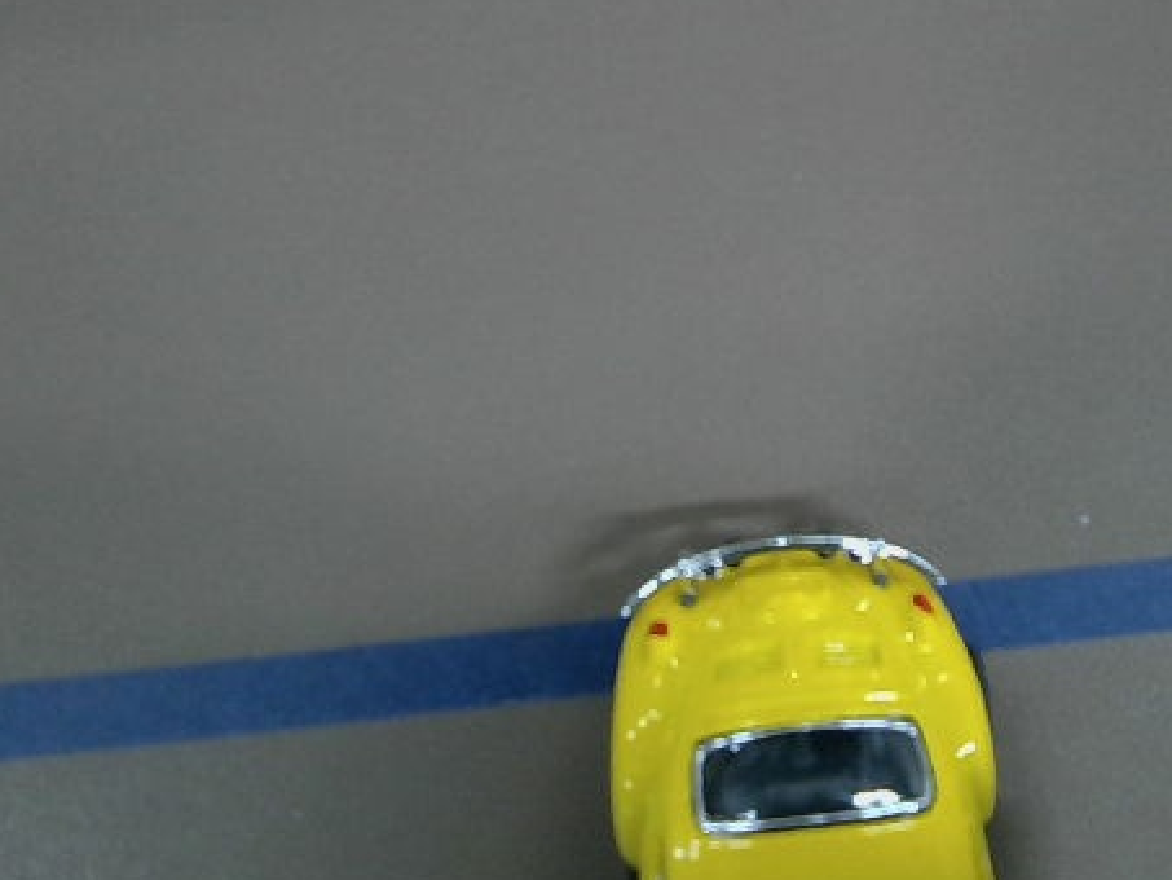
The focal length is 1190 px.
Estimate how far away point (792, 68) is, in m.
0.171
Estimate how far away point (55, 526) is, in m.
0.163
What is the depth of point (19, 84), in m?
0.167
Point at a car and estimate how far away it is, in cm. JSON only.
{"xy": [803, 754], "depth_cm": 13.4}
